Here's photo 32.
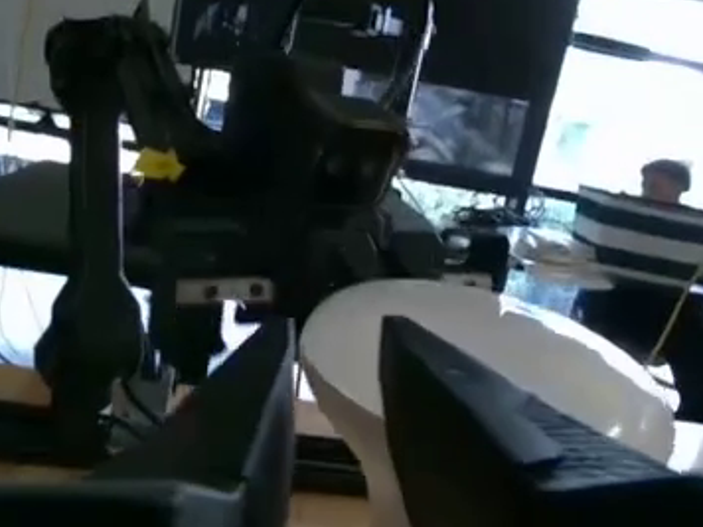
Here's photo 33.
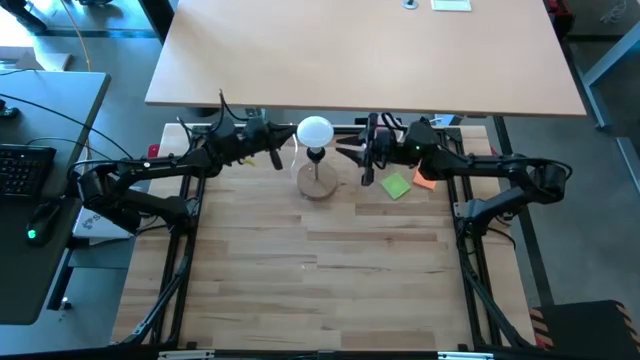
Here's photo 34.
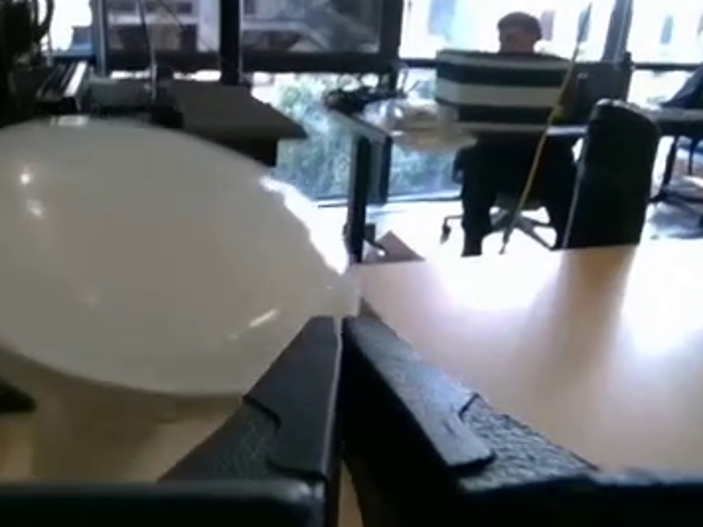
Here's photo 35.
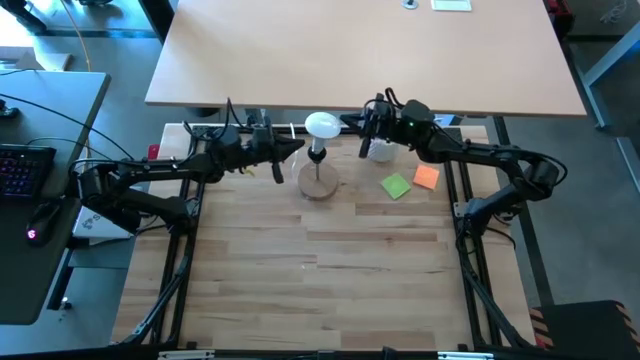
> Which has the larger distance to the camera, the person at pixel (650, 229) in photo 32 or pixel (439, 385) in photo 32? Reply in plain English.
When the person at pixel (650, 229) in photo 32 and pixel (439, 385) in photo 32 are compared by camera distance, the farther is the person at pixel (650, 229) in photo 32.
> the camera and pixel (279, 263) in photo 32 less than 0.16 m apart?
No.
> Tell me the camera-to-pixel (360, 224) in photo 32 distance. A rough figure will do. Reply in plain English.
The depth of pixel (360, 224) in photo 32 is 0.28 m.
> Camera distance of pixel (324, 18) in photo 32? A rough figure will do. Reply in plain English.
Pixel (324, 18) in photo 32 lies at roughly 1.13 m from the camera.
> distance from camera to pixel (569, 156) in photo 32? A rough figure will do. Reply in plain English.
The depth of pixel (569, 156) in photo 32 is 3.51 m.
